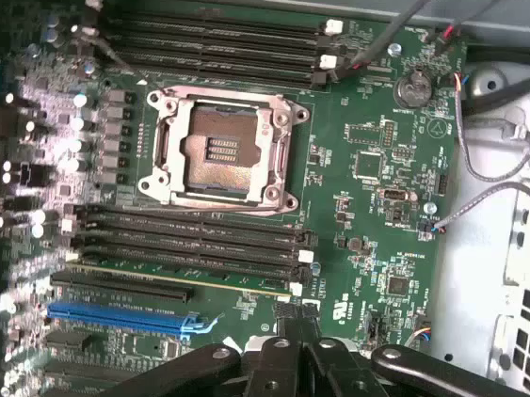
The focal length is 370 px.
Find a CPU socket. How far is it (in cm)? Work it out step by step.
Position in the image: (222, 140)
Edges: (154, 143), (287, 157)
Span in the image = √((287 - 154)² + (157 - 143)²) = 134 px
Real span ≈ 8.7 cm
Distance = focal length × real span / span in the image = 370 × 8.7 / 134 = 24.0 cm
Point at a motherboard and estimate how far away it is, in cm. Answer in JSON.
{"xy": [196, 182], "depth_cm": 24.1}
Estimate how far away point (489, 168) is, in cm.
24.3
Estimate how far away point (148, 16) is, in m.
0.240
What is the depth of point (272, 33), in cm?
24.0
